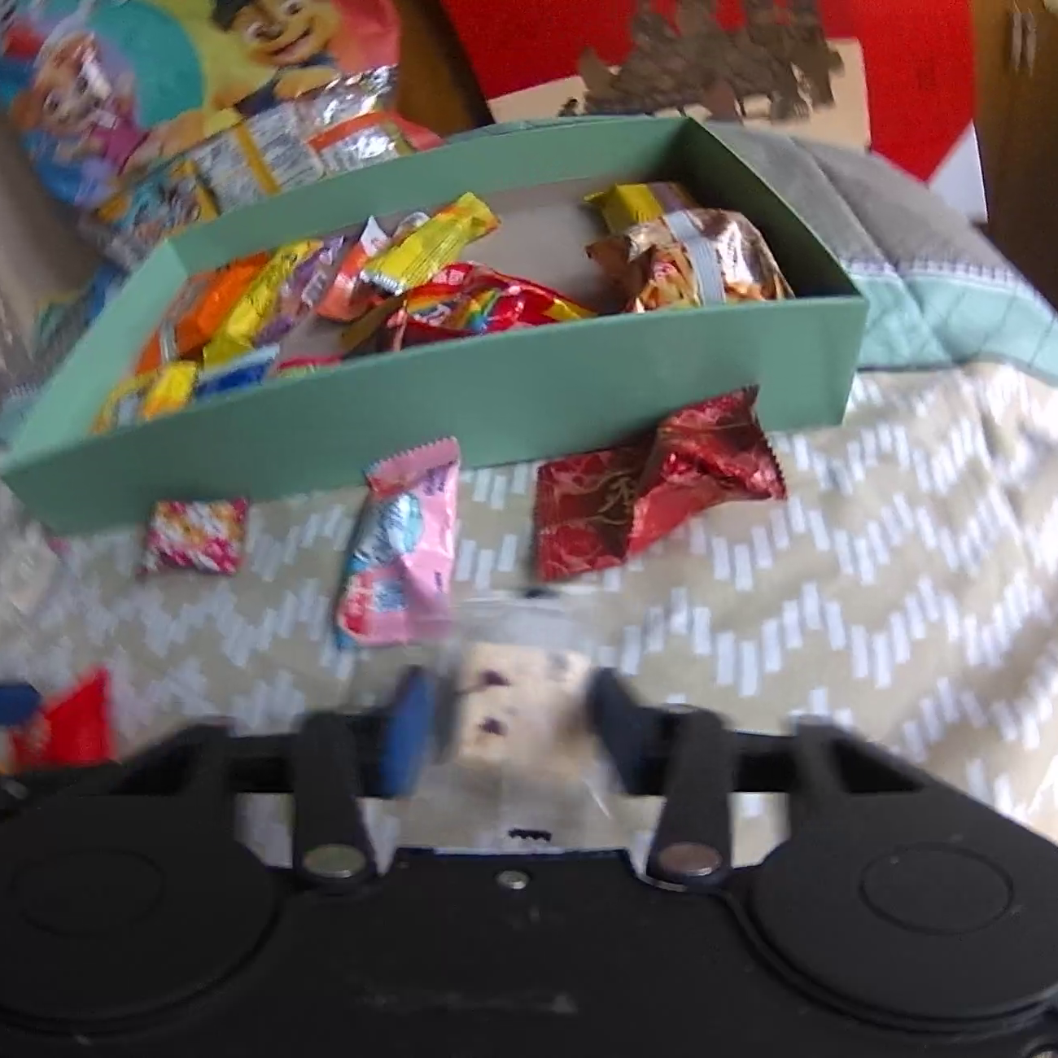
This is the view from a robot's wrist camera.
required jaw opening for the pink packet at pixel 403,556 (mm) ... 34
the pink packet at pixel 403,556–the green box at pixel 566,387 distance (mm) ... 77
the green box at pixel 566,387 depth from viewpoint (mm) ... 195
